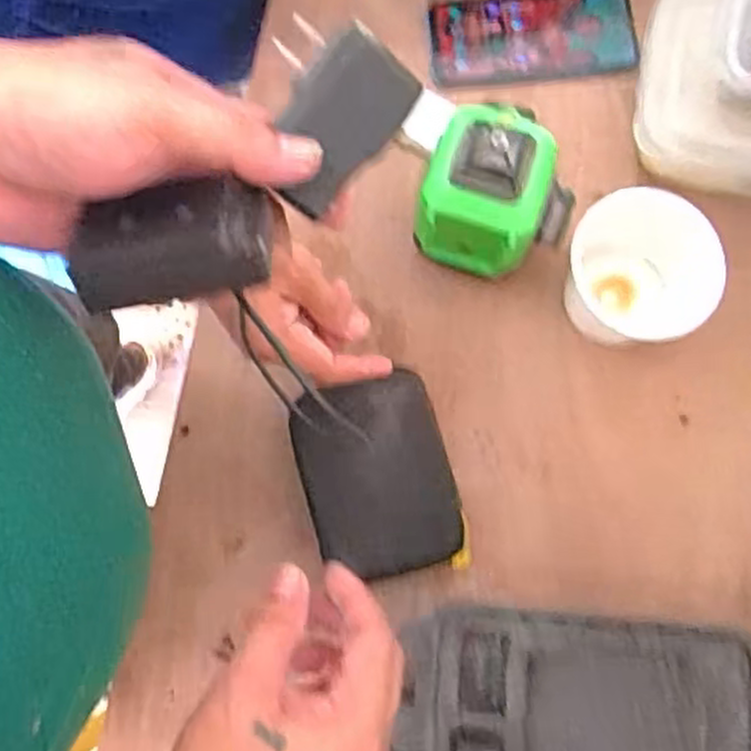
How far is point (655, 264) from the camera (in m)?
0.50
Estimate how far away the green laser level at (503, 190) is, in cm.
53.1
